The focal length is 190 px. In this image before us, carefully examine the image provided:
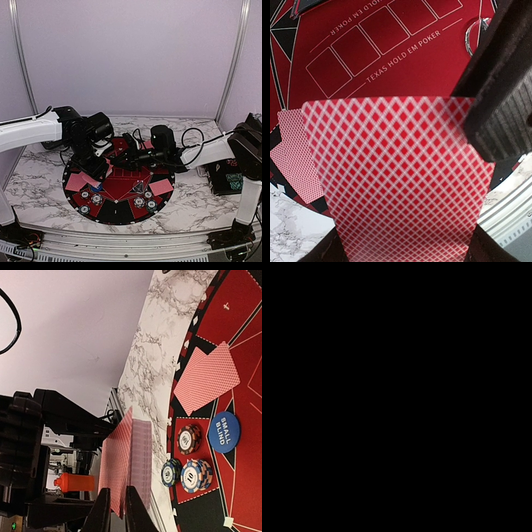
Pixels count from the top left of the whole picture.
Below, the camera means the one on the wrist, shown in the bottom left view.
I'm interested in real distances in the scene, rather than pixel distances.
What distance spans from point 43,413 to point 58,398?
1.6cm

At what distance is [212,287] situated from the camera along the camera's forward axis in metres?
0.235

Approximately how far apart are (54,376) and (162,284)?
46.8 cm

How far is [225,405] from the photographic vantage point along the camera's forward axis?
0.208 metres

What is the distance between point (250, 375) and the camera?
0.579 ft

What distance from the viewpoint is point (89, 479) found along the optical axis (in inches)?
31.91

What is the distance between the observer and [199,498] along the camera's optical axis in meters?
0.218

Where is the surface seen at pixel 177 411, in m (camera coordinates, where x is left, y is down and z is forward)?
(-0.076, 0.017, 0.302)

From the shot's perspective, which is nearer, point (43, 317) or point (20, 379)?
point (43, 317)

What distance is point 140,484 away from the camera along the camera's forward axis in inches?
4.34

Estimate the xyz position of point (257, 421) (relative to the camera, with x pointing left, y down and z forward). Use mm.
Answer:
(-130, 21, 163)

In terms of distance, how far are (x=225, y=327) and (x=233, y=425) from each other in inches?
4.91

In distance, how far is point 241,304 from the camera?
0.187m

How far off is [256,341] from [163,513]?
0.295m

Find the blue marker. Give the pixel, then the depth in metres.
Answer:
(227, 432), 0.195 metres

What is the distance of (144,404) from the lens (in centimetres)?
42.4

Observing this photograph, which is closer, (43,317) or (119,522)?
(119,522)

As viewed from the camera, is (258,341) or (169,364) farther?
(169,364)
